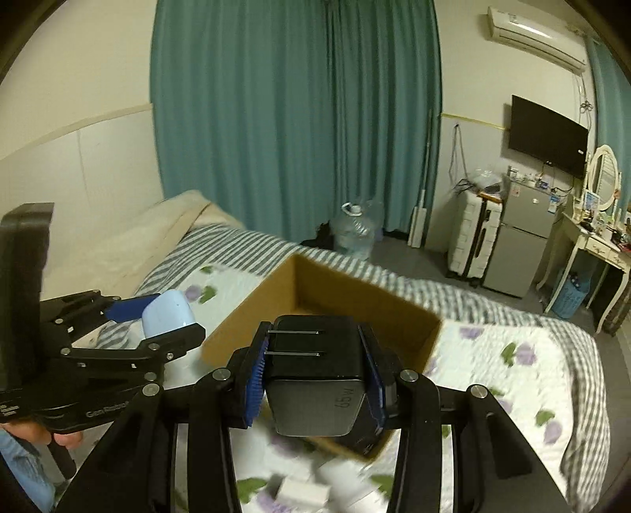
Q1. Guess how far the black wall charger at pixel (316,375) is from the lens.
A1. 8.7 cm

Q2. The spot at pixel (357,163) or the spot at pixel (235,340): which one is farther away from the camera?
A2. The spot at pixel (357,163)

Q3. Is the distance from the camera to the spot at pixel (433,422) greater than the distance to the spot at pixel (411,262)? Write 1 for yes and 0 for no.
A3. 0

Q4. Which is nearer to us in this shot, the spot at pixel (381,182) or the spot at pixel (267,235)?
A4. The spot at pixel (267,235)

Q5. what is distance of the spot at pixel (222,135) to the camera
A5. 107.0 cm

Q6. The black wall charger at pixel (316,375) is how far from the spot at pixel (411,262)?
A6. 191.1 cm

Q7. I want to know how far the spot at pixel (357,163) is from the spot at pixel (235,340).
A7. 208.4 cm

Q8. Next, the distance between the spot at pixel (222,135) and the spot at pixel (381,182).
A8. 142.2 cm

